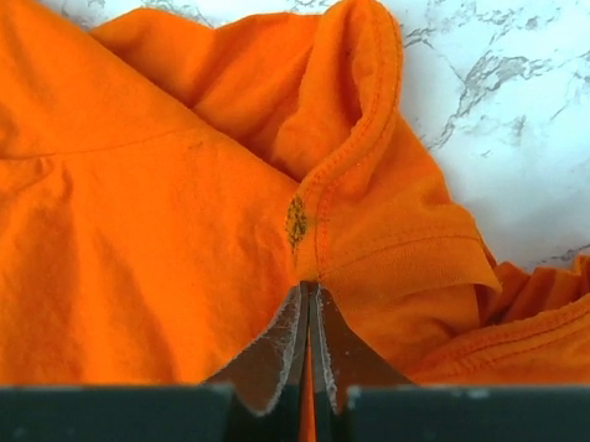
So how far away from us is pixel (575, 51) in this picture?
16.6 centimetres, roughly.
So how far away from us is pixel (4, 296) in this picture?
17.7 centimetres, roughly.
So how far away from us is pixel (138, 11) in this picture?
17.9 centimetres, roughly.
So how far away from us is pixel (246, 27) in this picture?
17.1 centimetres, roughly.
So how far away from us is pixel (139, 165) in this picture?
16.5 centimetres, roughly.
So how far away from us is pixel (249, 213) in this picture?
15.9 centimetres, roughly.
